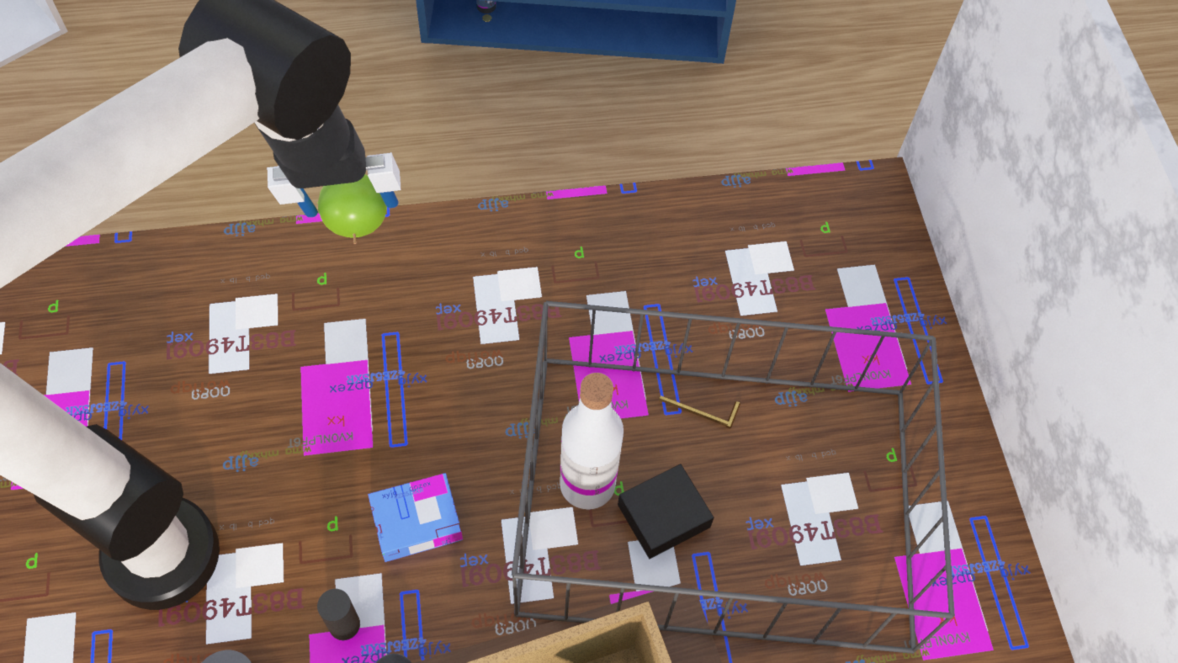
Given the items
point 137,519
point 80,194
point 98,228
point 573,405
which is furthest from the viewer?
point 98,228

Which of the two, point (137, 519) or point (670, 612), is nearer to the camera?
point (137, 519)

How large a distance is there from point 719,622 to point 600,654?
0.122 meters

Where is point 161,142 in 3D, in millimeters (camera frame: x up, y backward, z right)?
(129, -809, -292)

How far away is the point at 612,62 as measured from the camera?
2579mm

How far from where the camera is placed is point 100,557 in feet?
3.884

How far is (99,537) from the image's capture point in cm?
102.0

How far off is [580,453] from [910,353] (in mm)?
454

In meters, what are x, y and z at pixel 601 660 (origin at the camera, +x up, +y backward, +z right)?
(-0.329, -1.182, 0.012)

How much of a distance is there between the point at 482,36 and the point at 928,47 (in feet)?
3.242

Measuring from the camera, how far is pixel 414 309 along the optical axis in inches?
54.14

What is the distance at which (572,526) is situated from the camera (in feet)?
4.112

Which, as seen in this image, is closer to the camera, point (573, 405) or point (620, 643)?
point (620, 643)

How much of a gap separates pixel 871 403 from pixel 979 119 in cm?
33.2

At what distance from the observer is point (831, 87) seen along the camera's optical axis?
256.8 centimetres

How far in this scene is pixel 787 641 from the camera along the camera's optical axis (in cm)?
119.7

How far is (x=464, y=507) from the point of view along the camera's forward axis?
4.130 feet
